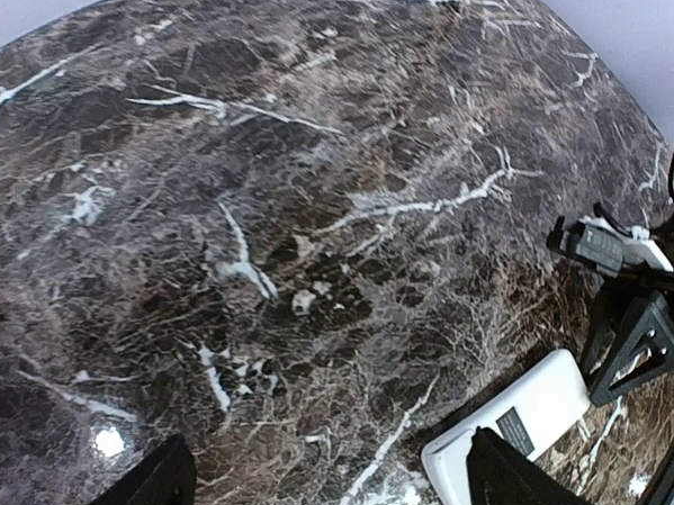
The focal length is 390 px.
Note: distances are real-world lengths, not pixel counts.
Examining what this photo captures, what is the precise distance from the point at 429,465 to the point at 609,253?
176 millimetres

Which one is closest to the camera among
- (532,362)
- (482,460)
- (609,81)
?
(482,460)

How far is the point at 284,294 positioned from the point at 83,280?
128 mm

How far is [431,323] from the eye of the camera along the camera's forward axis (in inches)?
9.68

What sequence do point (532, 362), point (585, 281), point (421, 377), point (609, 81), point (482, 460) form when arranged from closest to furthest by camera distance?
1. point (482, 460)
2. point (421, 377)
3. point (532, 362)
4. point (585, 281)
5. point (609, 81)

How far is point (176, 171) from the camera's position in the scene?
243 mm

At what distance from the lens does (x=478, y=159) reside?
1.011 ft

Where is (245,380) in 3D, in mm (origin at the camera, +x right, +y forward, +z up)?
(-52, 208, -73)

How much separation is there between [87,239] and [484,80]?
383 mm

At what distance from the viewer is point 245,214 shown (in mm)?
244

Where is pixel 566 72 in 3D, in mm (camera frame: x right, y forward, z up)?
(307, 413, 238)

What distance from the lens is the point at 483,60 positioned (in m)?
0.368

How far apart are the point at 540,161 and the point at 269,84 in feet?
0.845

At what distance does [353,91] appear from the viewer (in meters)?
0.304

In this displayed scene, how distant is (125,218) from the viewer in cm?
22.4

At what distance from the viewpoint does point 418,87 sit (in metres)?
0.324

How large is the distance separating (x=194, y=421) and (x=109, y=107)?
0.237 metres

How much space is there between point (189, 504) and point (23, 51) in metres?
0.411

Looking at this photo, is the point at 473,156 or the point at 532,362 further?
the point at 473,156

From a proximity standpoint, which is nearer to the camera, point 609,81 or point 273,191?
point 273,191

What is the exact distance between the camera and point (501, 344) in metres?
0.252

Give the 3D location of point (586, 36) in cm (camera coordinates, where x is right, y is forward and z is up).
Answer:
(42.9, 49.1, 36.5)
